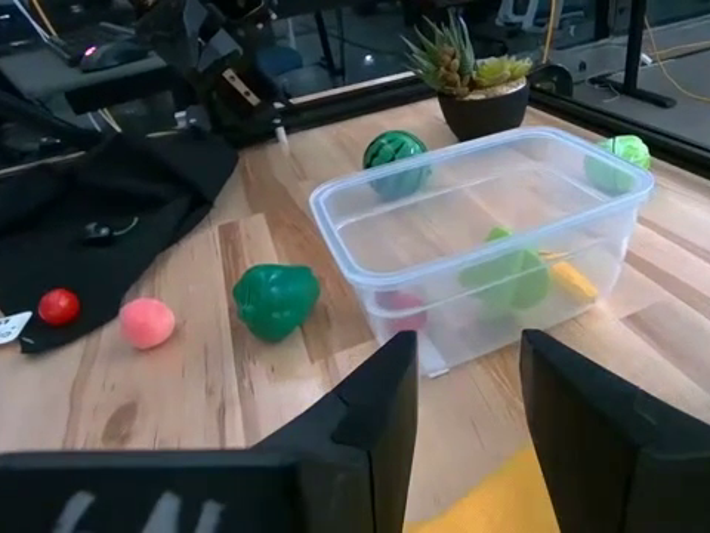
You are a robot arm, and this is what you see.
- sideways move to the container near column 481, row 253: 0.6 inches to the right
- the red ball near column 59, row 301 fingertip range: 14.4 inches
- the container near column 481, row 253 approach-axis distance ahead of gripper: 4.4 inches
